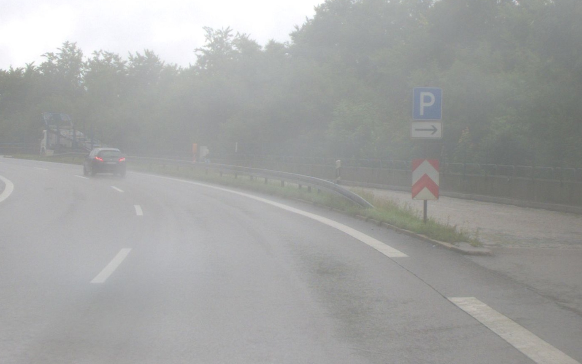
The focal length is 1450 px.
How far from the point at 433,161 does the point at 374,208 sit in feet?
21.6

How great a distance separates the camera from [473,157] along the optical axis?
87.3 ft

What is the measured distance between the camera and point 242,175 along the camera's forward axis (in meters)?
26.8

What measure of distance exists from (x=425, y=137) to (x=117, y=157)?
1882 inches

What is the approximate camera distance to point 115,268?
61.3 feet

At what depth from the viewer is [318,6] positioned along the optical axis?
87.6 ft

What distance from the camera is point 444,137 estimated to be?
1050 inches

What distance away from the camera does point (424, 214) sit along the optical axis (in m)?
26.7

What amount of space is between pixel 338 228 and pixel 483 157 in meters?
2.97

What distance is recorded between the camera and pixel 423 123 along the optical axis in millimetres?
26532

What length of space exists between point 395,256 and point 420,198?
1.17 metres

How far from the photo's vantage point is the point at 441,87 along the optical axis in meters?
26.7

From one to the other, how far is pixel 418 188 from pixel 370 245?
137 centimetres

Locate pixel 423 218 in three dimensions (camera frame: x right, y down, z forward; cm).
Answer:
(247, 68, 2686)

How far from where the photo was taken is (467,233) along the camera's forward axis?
23131 millimetres

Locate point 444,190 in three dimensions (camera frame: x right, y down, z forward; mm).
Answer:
(2826, 160, 26679)

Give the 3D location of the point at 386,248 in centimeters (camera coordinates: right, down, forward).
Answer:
(176, 121, 2670)
